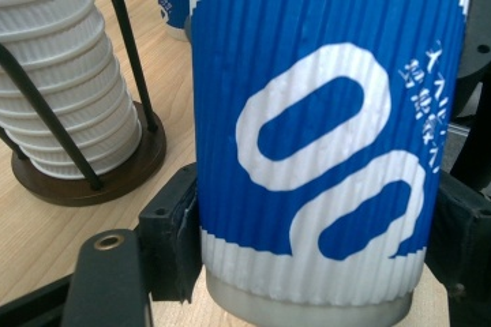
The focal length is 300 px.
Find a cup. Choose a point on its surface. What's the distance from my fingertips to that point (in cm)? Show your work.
Where the fingertips would meet: pixel (301, 183), depth ~ 11.4 cm
Cup: pixel (325, 78), depth ~ 5.1 cm
Ahead = object depth - fingertip depth = 5.1 - 11.4 = -6.3 cm
Right of the fingertips ~ -0.1 cm
Down from the fingertips ~ -2.2 cm
Straight-line distance = sqrt(ahead**2 + right**2 + down**2) = sqrt((-6.3)**2 + (-0.1)**2 + (-2.2)**2) = 6.7 cm
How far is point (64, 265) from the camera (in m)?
0.184
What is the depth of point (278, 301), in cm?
6.2
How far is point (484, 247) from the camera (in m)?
0.065
